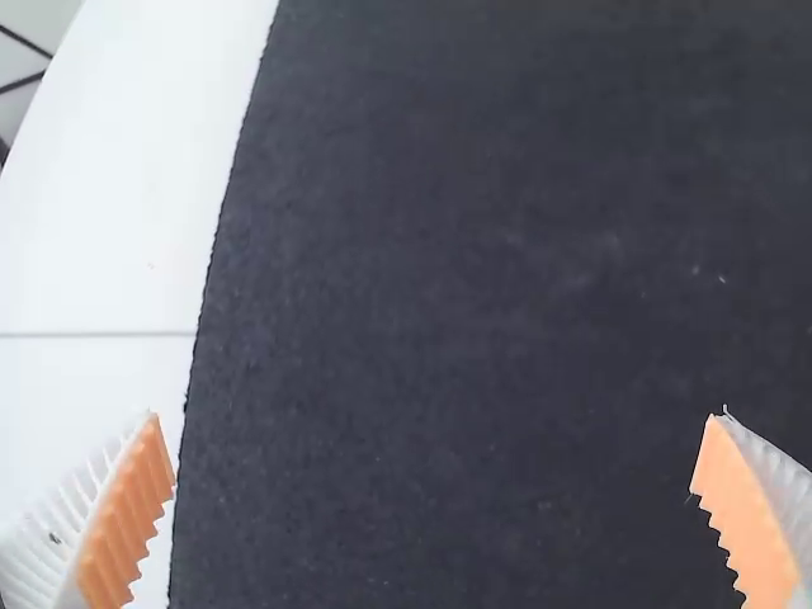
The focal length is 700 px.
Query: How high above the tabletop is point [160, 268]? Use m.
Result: Its height is 0.000 metres.
